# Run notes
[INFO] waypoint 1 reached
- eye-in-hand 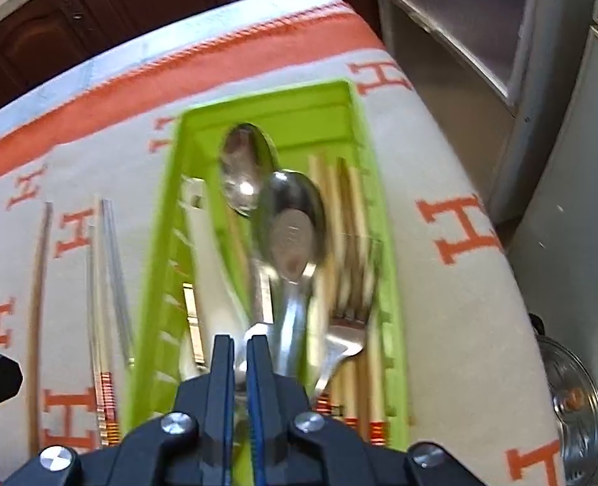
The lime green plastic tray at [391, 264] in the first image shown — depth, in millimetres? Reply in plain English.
It's about 159 millimeters away.

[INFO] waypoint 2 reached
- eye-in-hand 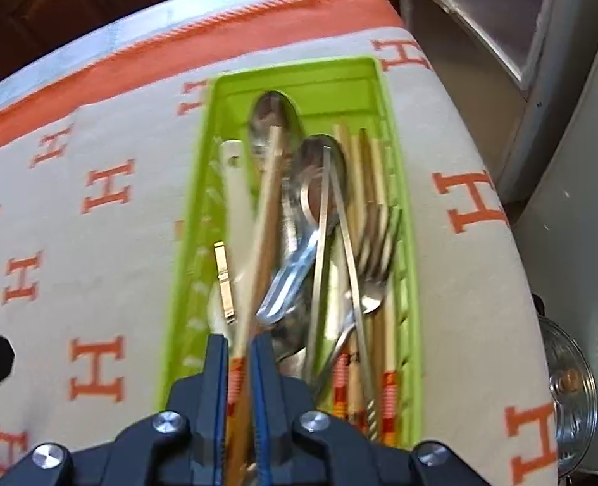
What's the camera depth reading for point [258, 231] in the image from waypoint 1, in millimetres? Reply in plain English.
About 209 millimeters.

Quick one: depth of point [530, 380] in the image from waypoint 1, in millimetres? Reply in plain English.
It's about 164 millimeters away.

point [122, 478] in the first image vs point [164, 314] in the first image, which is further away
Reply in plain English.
Probably point [164, 314] in the first image.

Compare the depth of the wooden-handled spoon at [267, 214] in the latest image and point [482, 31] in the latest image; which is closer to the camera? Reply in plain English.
Going with the wooden-handled spoon at [267, 214] in the latest image.

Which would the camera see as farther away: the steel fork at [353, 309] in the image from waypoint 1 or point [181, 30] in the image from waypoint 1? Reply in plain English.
Looks like point [181, 30] in the image from waypoint 1.

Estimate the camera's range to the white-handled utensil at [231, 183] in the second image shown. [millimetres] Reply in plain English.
It's 226 millimeters away.

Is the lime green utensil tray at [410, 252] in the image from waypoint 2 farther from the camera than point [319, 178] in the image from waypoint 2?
No.

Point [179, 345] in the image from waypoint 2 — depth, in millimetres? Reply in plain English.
Close to 178 millimeters.

